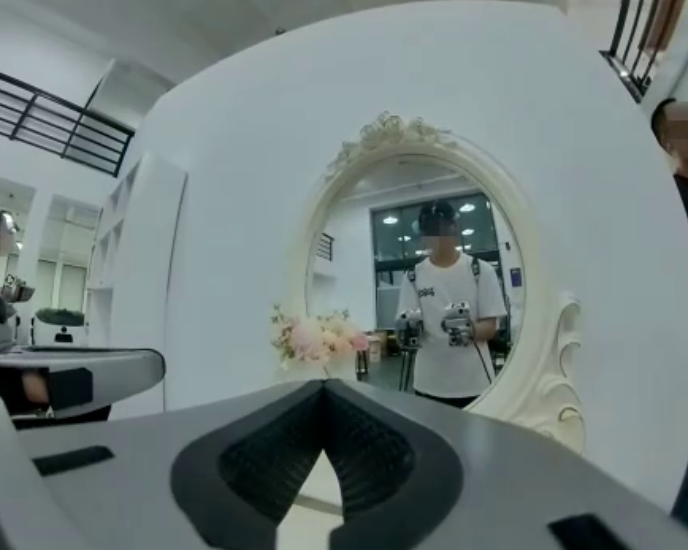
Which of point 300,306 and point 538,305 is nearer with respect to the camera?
point 538,305

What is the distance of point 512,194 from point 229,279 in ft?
2.456

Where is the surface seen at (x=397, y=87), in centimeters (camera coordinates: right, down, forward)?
(14.3, -48.3, 51.8)

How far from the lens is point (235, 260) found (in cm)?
68.9

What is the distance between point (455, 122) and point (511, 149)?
0.429 feet

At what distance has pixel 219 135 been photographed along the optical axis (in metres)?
0.915

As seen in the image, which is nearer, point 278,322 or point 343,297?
point 278,322

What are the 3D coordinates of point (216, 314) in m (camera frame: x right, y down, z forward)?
(-0.405, 0.129, 0.699)

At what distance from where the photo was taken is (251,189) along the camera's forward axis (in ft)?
2.339

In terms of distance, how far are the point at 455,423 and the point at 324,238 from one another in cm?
53.4

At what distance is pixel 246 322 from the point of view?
625 mm

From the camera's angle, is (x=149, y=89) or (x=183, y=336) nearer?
(x=183, y=336)

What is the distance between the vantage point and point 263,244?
2.085ft

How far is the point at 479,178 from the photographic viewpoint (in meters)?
0.410

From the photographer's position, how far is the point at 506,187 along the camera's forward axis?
1.231ft

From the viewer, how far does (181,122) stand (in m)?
1.284

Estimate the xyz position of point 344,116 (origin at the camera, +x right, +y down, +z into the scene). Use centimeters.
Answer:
(0.6, -43.0, 57.7)

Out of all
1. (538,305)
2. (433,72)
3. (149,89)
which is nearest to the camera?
(538,305)

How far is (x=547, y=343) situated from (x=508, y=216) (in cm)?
22.8

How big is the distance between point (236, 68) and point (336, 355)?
5.256 feet

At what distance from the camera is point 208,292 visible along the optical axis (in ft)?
2.424

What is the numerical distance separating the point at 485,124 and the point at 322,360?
58.1 cm

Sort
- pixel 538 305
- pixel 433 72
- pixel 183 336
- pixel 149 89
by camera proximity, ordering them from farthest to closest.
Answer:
pixel 149 89, pixel 183 336, pixel 433 72, pixel 538 305
